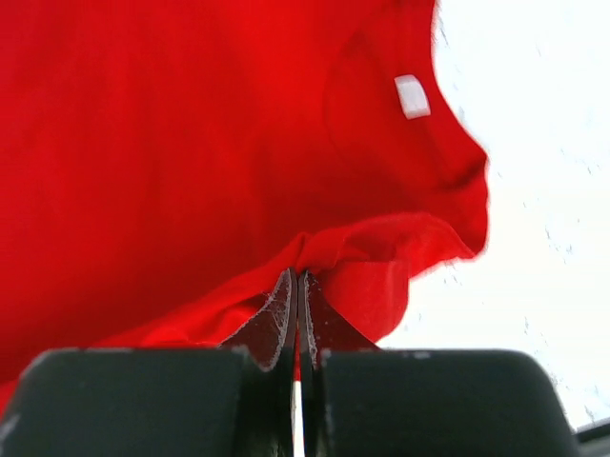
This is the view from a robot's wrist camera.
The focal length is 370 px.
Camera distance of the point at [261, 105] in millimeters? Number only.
274

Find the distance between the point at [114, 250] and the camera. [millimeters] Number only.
295

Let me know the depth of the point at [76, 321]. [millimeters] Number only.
304

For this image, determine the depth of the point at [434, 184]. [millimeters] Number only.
282

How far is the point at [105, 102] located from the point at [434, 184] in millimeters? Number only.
253

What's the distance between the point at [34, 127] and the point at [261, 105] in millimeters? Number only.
171

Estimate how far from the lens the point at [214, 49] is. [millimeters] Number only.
265

